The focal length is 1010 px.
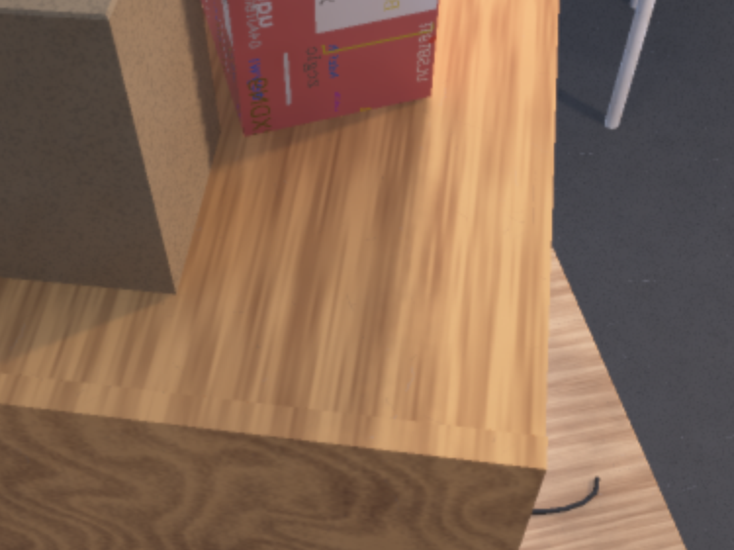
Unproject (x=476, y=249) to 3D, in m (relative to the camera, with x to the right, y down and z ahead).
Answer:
(0.032, -0.007, 0.297)

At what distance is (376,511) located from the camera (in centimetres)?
28.5

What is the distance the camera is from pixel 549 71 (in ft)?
1.127

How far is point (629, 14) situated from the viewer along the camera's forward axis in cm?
227.5

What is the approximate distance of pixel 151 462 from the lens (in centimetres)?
27.9

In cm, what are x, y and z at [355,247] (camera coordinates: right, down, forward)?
(-0.4, -0.8, 29.7)

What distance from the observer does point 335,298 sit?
28.5cm

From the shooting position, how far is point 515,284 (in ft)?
0.948

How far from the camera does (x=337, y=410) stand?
10.35 inches

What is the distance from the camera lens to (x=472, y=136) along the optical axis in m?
0.325

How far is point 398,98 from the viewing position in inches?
13.04
